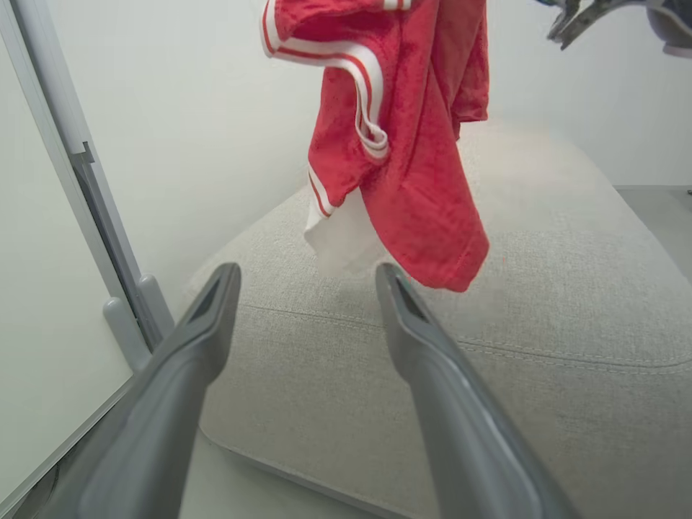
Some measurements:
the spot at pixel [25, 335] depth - 46.7 centimeters.
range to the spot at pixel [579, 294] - 30.3 centimeters.
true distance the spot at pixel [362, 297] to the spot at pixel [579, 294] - 18.1 centimeters.
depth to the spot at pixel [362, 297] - 34.1 centimeters.
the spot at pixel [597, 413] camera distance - 26.0 centimeters.
